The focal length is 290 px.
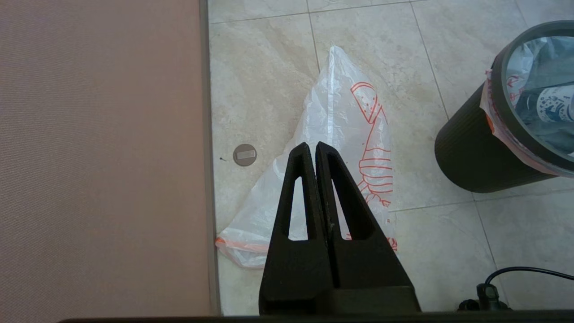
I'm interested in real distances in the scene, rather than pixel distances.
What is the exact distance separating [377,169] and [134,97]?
42.4 cm

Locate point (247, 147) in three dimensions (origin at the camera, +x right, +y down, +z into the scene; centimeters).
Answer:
(-9.7, -4.1, 73.3)

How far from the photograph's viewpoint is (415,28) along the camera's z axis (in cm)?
87.8

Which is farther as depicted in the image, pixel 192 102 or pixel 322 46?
pixel 322 46

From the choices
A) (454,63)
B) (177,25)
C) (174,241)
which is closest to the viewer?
(174,241)

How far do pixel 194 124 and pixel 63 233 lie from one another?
1.265ft

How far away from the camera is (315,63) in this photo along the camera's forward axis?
0.830 m

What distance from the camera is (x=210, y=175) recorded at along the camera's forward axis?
66.4 centimetres

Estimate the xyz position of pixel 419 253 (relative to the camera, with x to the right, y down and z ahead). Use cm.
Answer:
(29.2, 19.8, 64.4)

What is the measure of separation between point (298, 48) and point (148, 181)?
0.622 meters

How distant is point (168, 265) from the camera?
420 mm

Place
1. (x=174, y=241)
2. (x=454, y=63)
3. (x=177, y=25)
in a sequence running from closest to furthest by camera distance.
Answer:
(x=174, y=241), (x=177, y=25), (x=454, y=63)

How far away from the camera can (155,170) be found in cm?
41.5

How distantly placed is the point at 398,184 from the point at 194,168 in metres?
0.463

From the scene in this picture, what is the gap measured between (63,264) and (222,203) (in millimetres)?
441

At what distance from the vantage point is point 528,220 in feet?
2.151

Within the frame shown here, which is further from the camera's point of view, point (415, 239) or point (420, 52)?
point (420, 52)

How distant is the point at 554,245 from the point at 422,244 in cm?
28.7

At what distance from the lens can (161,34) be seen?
1.612 feet

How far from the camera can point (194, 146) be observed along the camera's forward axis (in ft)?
1.957

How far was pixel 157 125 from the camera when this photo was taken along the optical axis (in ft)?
1.431

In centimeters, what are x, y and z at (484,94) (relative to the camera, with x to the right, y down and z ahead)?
(32.5, -11.3, 47.7)

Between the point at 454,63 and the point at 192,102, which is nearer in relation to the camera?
the point at 192,102
